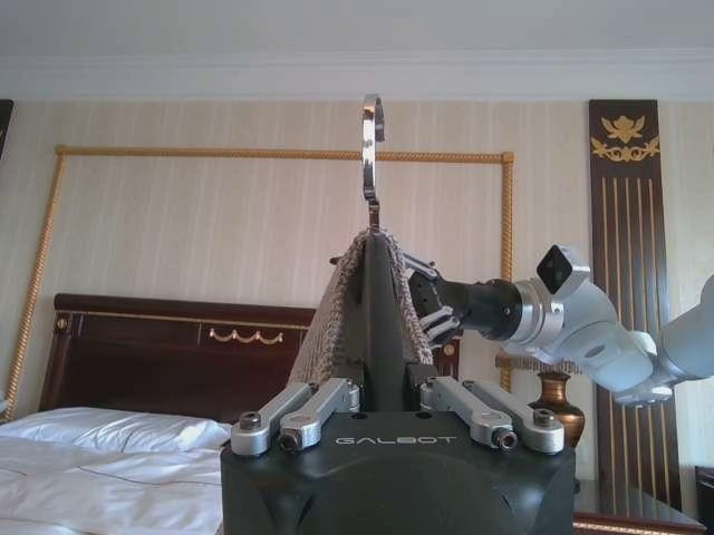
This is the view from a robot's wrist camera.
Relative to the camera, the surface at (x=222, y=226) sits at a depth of 218.7 cm.
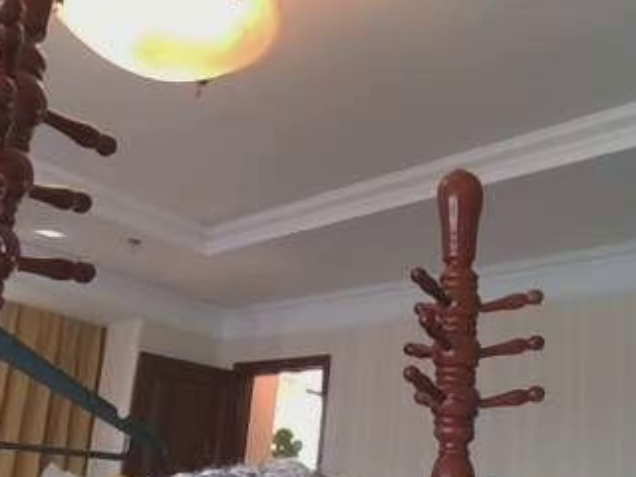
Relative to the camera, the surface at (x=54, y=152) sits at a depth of 366.8 cm.
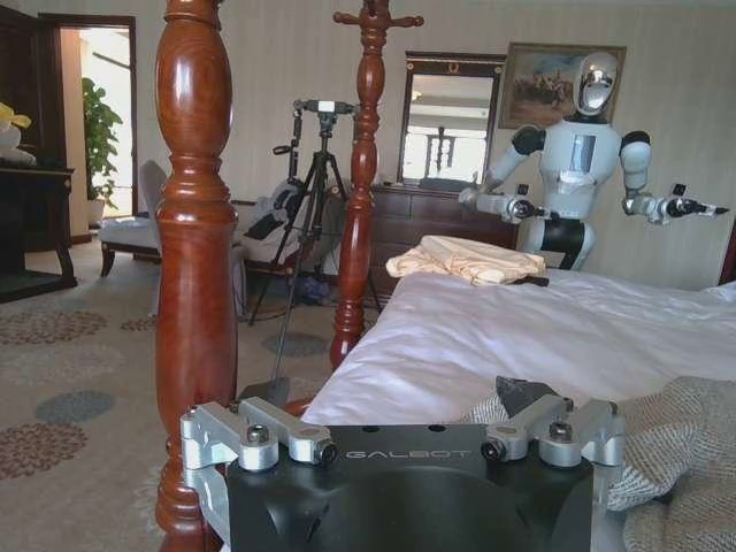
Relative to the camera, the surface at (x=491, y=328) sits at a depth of 85.2 cm.
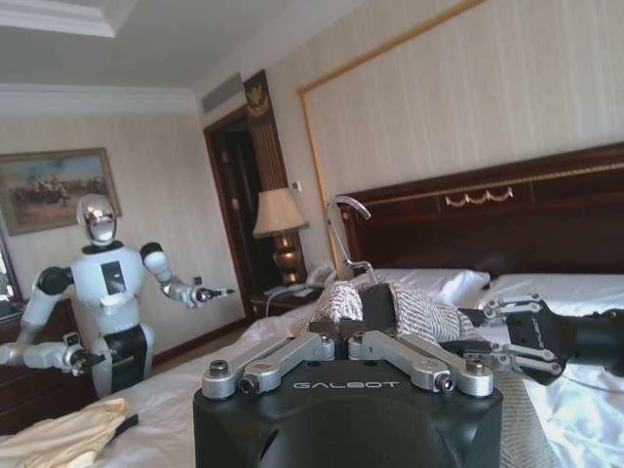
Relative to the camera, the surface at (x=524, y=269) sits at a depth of 187.3 cm.
